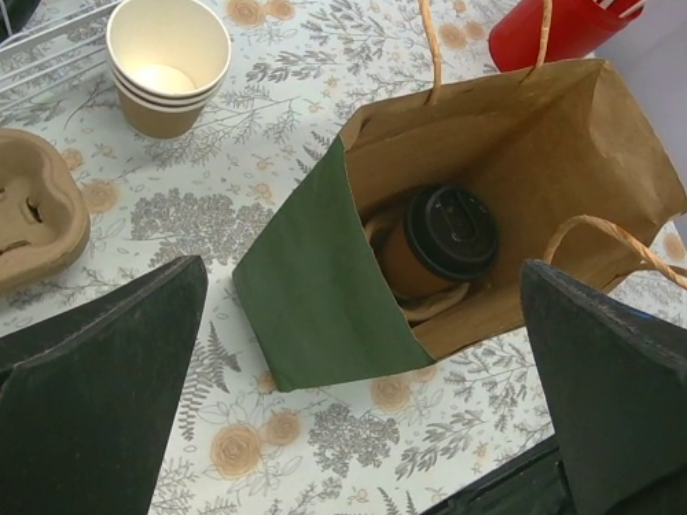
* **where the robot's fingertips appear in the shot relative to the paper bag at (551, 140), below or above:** Below
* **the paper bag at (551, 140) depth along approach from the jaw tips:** 210 mm
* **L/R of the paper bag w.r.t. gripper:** Right
